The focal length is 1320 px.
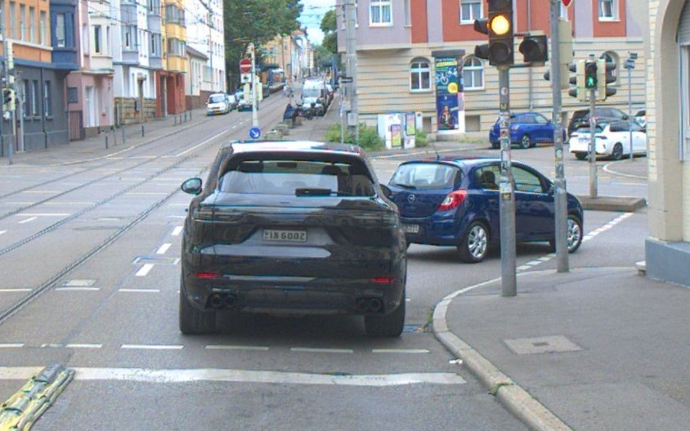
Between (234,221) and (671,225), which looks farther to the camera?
(671,225)

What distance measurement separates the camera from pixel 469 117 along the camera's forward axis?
68.8m

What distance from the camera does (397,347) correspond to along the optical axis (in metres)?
11.1

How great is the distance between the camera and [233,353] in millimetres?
10505

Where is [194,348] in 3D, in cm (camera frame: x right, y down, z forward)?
(-122, 103, 1067)

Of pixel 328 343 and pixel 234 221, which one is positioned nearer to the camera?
pixel 234 221

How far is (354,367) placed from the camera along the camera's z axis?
402 inches

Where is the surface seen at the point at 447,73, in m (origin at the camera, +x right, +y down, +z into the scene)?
(4.95, -6.54, 63.82)

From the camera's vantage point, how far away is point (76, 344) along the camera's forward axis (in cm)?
1091

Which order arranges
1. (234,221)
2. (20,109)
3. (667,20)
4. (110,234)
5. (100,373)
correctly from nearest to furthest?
(100,373)
(234,221)
(667,20)
(110,234)
(20,109)

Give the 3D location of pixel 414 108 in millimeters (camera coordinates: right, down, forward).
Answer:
(3540, -5285, 68267)

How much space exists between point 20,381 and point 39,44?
6167 centimetres

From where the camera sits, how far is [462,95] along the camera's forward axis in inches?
2529

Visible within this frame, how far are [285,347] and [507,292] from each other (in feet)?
14.6

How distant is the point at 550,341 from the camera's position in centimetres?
1085

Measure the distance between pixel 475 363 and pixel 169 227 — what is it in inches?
553

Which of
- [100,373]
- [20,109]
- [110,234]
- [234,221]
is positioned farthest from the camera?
[20,109]

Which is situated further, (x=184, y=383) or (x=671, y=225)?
(x=671, y=225)

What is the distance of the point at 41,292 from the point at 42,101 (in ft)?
184

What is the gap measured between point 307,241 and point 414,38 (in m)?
58.1

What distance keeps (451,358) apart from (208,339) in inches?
84.3

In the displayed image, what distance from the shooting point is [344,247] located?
10.6 m

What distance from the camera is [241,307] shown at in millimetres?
10761
